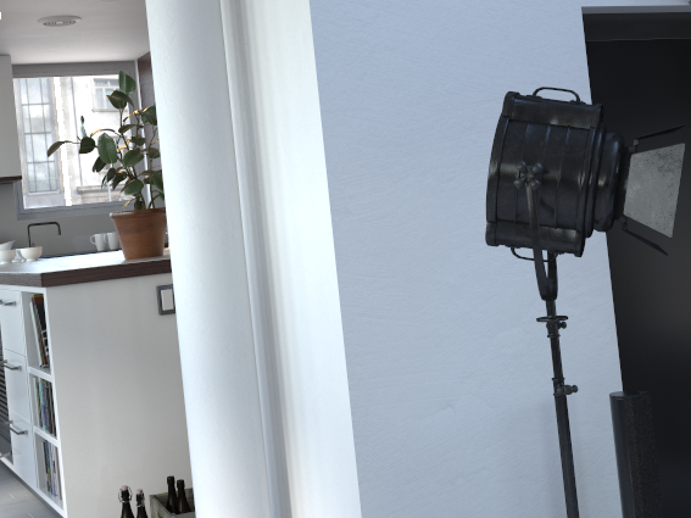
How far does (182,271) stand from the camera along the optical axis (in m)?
3.36

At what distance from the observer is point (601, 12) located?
3662mm

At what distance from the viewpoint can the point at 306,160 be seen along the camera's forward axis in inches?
125

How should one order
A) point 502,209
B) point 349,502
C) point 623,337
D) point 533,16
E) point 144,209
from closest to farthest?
point 502,209
point 349,502
point 533,16
point 623,337
point 144,209

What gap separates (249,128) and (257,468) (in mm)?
1086

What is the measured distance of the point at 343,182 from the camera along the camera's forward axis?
3.08 metres

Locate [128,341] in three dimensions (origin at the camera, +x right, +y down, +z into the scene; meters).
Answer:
(-0.91, 0.35, 4.48)

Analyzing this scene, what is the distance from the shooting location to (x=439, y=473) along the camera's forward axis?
127 inches

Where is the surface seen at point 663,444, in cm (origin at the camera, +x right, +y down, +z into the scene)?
(107, 62, 377)

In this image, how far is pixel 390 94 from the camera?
3.16 metres

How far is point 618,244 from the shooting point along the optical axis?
146 inches

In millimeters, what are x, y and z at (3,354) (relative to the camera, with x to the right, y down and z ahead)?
(-1722, 479, 5366)

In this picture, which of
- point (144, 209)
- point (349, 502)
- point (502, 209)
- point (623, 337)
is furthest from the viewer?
point (144, 209)

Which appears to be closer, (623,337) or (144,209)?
(623,337)

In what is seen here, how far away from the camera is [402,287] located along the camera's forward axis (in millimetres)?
3171

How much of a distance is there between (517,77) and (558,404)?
1152 millimetres

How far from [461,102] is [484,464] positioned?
108cm

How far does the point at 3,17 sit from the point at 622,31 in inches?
212

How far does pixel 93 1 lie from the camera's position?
24.7 feet

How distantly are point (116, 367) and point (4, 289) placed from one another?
107cm

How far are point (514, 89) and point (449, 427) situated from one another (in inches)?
41.3

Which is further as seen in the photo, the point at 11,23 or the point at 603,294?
the point at 11,23

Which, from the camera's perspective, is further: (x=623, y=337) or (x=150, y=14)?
(x=623, y=337)
